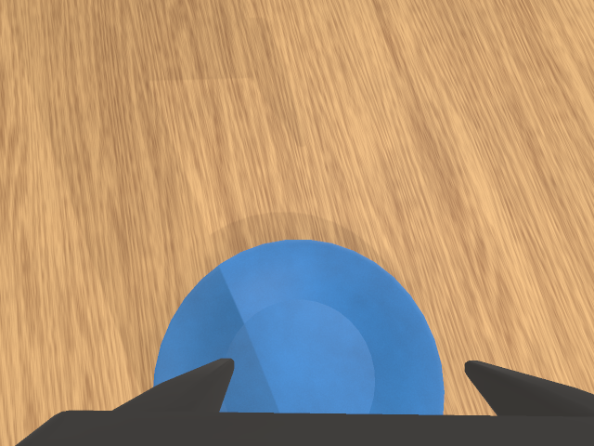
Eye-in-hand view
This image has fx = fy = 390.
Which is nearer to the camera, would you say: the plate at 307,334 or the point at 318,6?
The plate at 307,334.
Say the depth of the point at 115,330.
0.274 metres.
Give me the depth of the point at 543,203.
0.307 metres.
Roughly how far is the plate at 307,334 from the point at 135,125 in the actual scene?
0.213 metres.
